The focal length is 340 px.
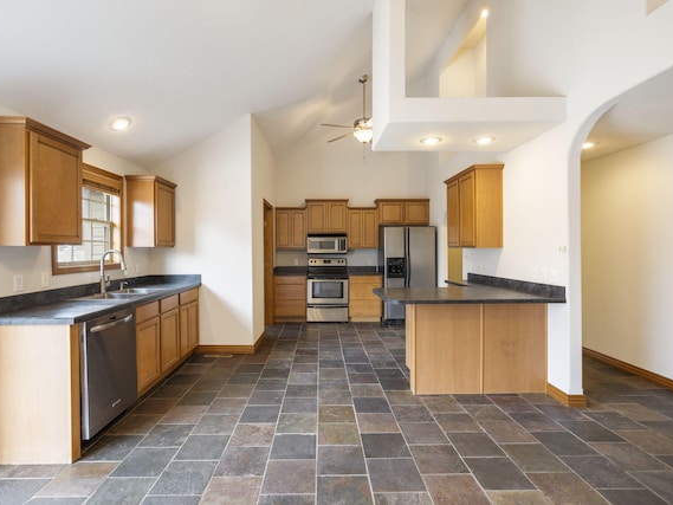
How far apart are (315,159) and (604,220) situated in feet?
15.6

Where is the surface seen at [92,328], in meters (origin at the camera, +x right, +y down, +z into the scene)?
(-1.61, 0.50, 2.19)

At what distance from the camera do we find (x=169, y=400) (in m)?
2.91

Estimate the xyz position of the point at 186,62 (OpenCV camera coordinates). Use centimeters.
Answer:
(-124, -157, 275)

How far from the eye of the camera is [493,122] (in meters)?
2.81

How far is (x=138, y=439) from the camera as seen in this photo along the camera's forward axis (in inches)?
90.9

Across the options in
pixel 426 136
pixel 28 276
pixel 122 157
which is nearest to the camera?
pixel 28 276

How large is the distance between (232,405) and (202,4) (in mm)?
3052

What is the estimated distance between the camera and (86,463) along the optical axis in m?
2.04

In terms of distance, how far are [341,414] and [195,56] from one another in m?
3.13

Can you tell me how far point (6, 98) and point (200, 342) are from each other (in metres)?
2.98

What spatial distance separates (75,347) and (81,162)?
1369 millimetres

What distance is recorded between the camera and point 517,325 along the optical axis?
3178 mm

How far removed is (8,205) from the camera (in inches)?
80.4

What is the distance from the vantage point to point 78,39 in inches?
81.7

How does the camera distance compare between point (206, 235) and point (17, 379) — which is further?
point (206, 235)

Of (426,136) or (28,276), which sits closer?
(28,276)

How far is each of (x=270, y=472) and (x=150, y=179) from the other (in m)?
3.19

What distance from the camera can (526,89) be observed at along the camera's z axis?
3.32m

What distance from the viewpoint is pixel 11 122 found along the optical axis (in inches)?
79.2

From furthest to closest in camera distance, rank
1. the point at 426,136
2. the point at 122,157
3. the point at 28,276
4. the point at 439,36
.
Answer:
the point at 439,36 → the point at 122,157 → the point at 426,136 → the point at 28,276

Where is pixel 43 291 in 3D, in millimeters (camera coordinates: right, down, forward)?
(-2251, 299, 2525)

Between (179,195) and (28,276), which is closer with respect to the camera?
(28,276)
